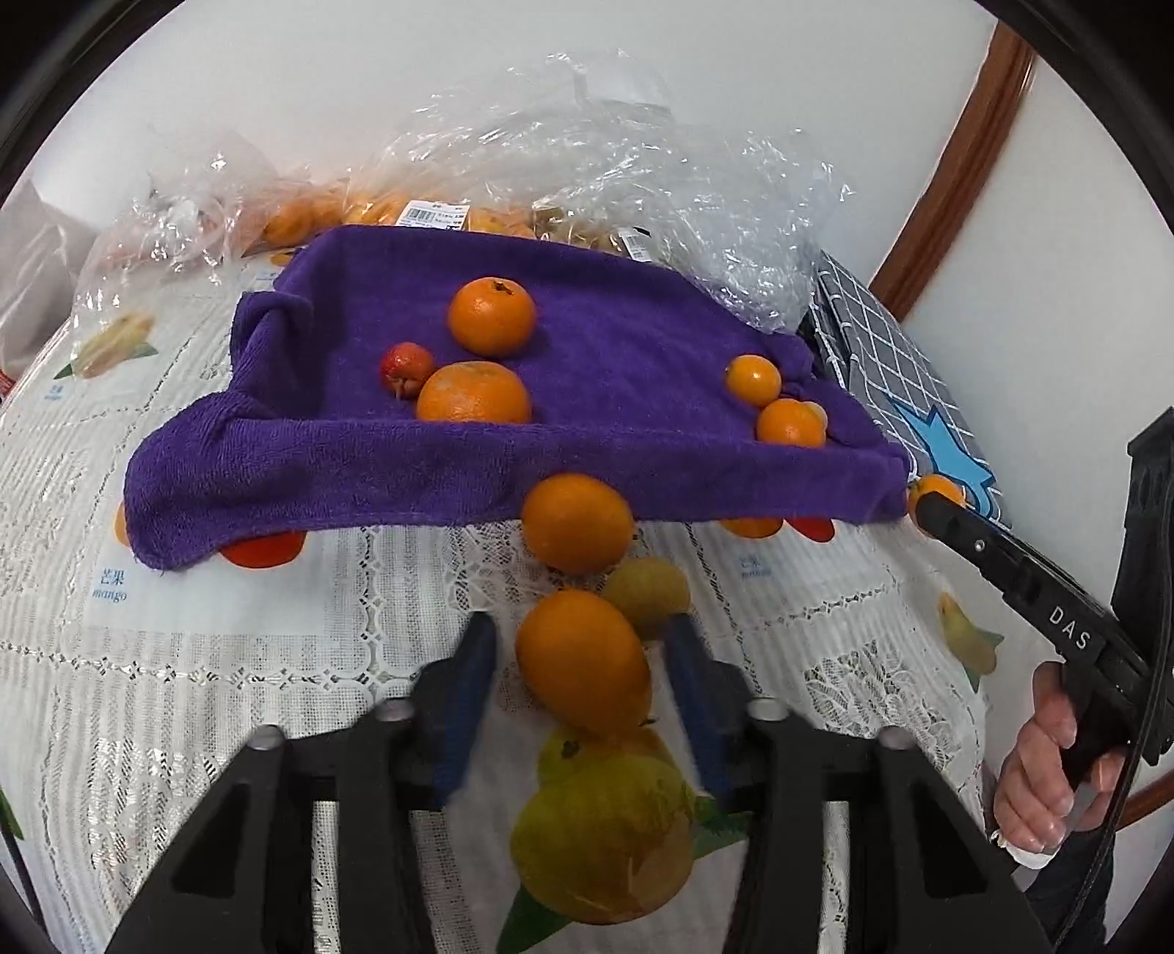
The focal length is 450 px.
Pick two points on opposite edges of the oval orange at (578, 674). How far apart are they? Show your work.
Physical size ≈ 3.1 cm
Edges: (546, 710), (628, 621)
Size in pixels = √((628 - 546)² + (710 - 621)²) = 121 px
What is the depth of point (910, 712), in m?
0.148
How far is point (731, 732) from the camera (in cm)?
7.3
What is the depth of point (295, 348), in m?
0.153
